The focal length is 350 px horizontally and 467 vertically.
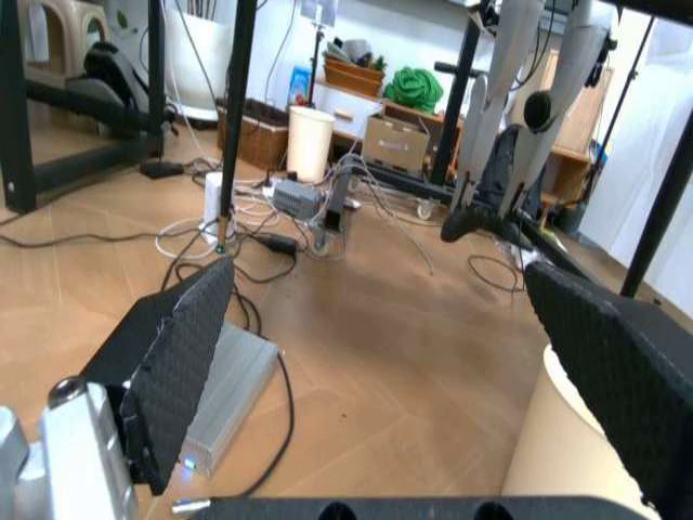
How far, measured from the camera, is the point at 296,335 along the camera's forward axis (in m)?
0.89

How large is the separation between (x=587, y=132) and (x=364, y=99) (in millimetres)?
1415

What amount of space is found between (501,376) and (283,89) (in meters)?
2.13

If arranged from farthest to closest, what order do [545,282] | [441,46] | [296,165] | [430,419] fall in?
[441,46] → [296,165] → [430,419] → [545,282]

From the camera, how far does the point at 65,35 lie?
1.72 m

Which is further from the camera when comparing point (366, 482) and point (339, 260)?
point (339, 260)

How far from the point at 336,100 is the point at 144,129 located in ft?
3.63

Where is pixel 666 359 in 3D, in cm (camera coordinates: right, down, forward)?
(6.8, 1.5, 7.4)

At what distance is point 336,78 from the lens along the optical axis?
2194mm

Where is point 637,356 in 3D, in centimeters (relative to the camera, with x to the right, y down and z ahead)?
(6.5, 1.5, 7.8)

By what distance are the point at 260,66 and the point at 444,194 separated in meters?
1.52

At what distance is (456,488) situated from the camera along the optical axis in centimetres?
65.3

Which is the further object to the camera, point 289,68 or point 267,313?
point 289,68

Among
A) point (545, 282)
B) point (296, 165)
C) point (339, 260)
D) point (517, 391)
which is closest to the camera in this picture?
point (545, 282)

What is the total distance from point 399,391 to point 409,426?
0.08 m

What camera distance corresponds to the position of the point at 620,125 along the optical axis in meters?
2.03

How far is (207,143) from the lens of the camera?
2060 millimetres

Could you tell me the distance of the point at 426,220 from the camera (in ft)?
6.27

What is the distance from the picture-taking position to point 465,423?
0.79m

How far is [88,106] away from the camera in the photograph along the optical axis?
1.59m

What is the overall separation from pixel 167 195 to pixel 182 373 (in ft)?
4.73

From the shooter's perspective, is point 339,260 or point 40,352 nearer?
point 40,352

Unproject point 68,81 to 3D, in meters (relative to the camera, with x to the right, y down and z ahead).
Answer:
(-1.276, -0.632, 1.600)
